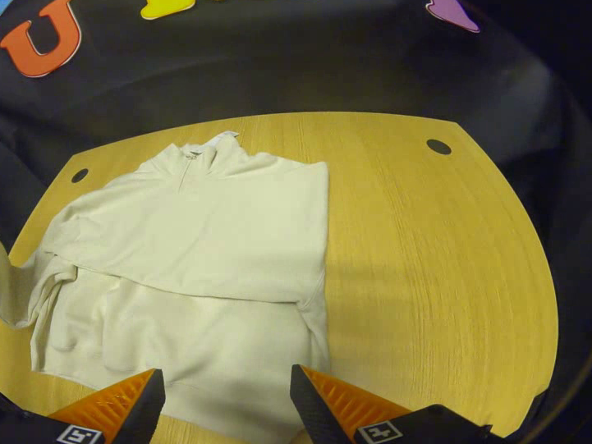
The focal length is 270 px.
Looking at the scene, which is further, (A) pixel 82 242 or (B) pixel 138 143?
(B) pixel 138 143

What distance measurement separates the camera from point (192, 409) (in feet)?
0.610

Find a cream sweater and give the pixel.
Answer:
[192, 280]

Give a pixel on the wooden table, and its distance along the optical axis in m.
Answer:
(438, 280), 0.294 m

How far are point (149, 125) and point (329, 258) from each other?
60.3 cm

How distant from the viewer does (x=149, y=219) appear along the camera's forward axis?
369 mm

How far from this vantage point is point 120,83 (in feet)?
1.503

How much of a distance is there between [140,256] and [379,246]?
328 mm

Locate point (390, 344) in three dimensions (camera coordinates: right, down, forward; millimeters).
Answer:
(112, 142, 246)

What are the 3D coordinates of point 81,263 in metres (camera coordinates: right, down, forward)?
(-0.334, 0.066, 0.308)

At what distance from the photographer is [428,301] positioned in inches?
10.88

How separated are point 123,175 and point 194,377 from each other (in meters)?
0.461

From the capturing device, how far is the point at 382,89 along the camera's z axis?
548mm

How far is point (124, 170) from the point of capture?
494mm

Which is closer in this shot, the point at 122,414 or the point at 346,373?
the point at 122,414

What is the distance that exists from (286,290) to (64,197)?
2.001 feet

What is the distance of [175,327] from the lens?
0.808ft

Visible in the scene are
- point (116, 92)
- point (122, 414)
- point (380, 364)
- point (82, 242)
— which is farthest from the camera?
point (116, 92)

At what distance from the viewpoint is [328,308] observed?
10.94 inches
